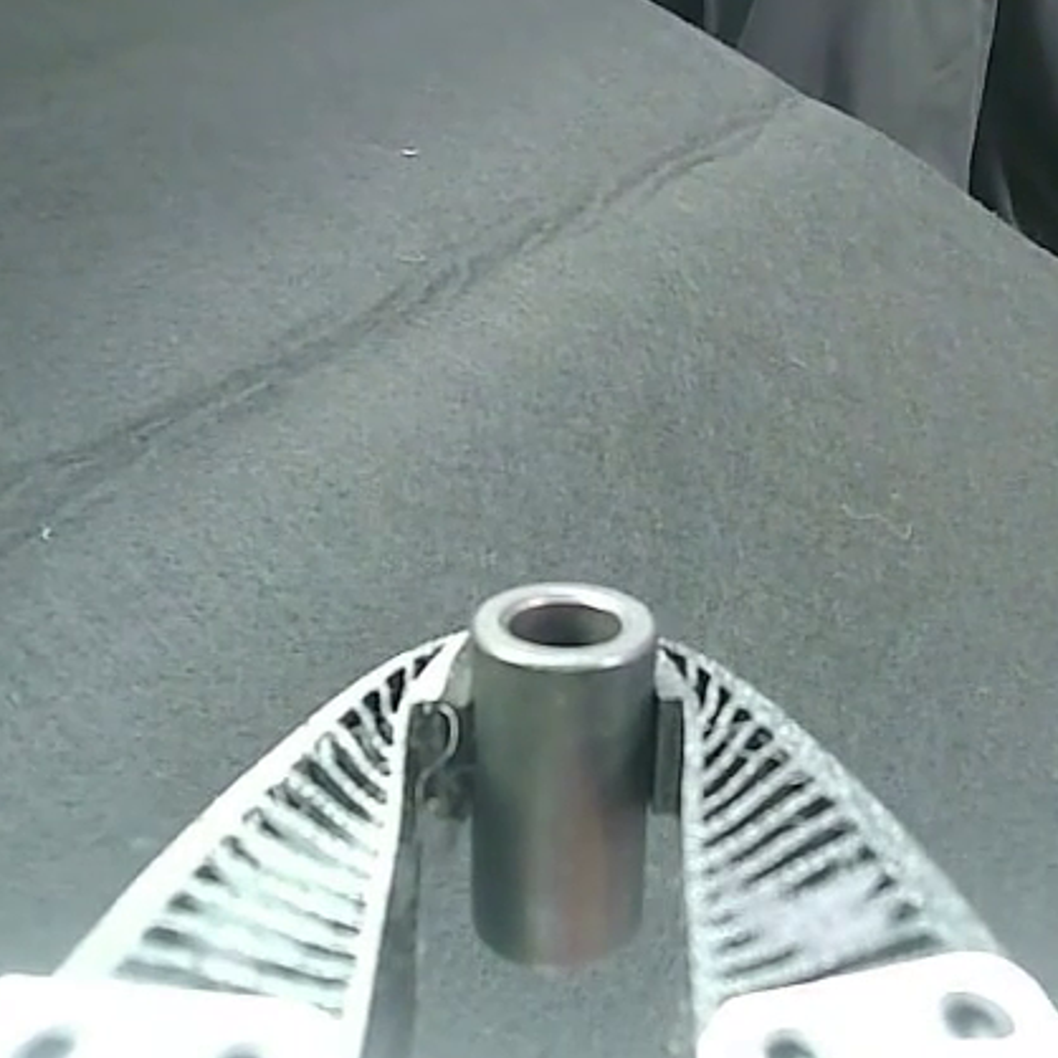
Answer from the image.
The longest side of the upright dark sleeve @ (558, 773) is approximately 42 millimeters.
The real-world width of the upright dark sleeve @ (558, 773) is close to 21 millimeters.
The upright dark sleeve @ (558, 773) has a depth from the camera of 120 millimeters.
